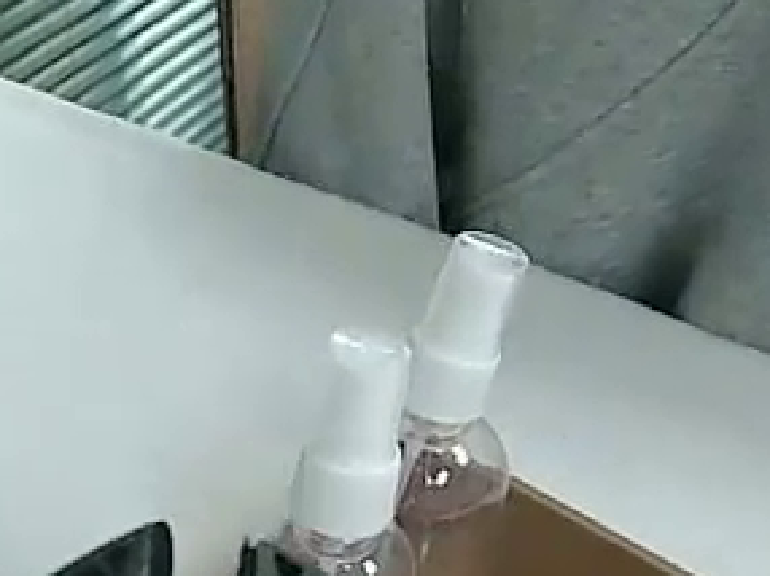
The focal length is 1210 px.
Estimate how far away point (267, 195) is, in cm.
55.6
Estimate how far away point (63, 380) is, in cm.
46.7
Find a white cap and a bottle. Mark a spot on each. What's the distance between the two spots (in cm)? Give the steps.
White cap: pixel (453, 345), depth ≈ 29.5 cm
Bottle: pixel (453, 485), depth ≈ 32.1 cm
Gap in the image plane ≈ 3.6 cm
Depth gap = 32.1 - 29.5 = 2.6 cm
Distance = √(gap in the image plane² + depth gap²) = √(3.6² + 2.6²) = 4.4 cm
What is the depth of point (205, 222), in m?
0.542
